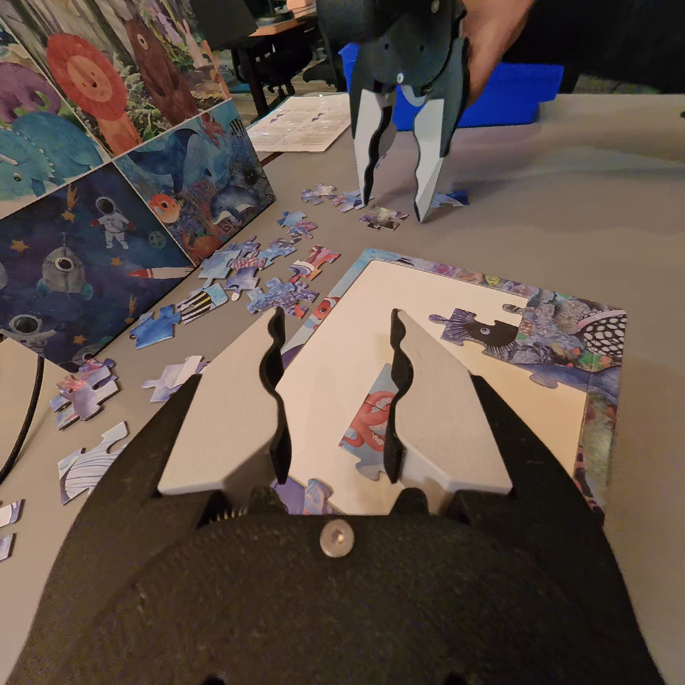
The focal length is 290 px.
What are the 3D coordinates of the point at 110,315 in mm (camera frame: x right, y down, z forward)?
(-213, -24, 264)

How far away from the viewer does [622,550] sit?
135 millimetres

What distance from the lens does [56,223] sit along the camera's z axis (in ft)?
0.732

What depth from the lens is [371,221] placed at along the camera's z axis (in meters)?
0.330

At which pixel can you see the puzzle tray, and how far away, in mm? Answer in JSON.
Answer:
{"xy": [600, 419], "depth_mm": 171}

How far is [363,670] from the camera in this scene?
0.123 ft

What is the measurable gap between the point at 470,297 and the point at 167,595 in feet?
0.819

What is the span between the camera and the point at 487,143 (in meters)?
0.401

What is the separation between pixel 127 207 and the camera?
25.8 centimetres

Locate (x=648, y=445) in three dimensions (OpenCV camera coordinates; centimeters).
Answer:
(16.9, 5.7, 15.9)

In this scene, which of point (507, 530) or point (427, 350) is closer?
point (507, 530)

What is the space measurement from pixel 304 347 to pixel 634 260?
283 millimetres

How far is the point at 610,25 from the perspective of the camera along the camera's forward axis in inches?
8.79

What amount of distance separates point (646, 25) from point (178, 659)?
418 millimetres

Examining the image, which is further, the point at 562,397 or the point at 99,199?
the point at 99,199

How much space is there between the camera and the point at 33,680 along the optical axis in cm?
3.9

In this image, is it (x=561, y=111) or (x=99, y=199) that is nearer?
(x=99, y=199)

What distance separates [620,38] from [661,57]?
0.118ft
